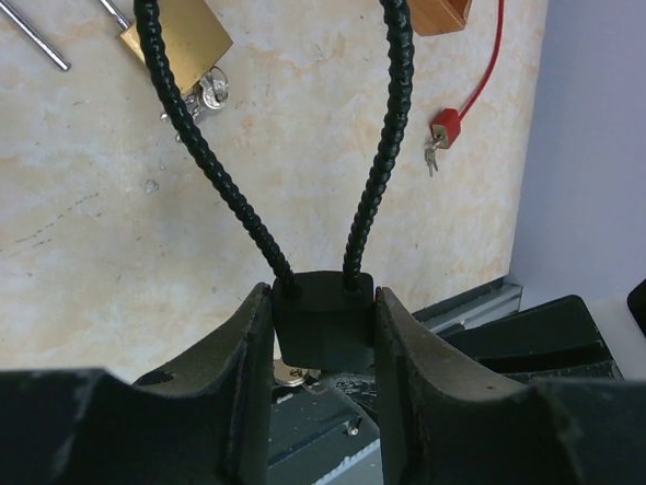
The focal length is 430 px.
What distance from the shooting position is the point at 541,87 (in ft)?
2.188

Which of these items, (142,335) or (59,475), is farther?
(142,335)

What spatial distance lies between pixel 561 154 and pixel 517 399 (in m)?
0.735

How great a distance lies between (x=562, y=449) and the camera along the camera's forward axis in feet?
0.113

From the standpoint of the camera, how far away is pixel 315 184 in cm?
36.9

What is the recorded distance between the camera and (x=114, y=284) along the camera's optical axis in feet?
0.876

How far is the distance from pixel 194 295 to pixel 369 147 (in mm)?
212

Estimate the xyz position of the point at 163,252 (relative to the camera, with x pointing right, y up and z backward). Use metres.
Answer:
(-0.107, -0.007, -0.286)

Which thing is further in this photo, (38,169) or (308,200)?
(308,200)

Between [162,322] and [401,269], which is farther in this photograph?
[401,269]

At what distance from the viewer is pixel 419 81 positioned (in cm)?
44.0

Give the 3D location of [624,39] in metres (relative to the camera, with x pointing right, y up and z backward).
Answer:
(0.424, 0.284, -0.593)

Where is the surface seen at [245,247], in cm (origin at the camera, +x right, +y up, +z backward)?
(-6.0, -0.4, -33.2)

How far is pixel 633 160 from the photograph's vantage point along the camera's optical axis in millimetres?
601

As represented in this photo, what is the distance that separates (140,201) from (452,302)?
1.503 ft

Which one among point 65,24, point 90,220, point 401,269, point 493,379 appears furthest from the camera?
point 401,269

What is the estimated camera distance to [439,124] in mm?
461

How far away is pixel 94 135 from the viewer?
0.242m

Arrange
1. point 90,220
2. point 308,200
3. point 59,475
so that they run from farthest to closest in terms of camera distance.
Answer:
point 308,200, point 90,220, point 59,475

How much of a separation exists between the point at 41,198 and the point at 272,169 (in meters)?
0.157

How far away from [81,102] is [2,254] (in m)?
0.092

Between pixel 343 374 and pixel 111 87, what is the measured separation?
0.678 ft

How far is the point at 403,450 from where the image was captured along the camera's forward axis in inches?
3.30
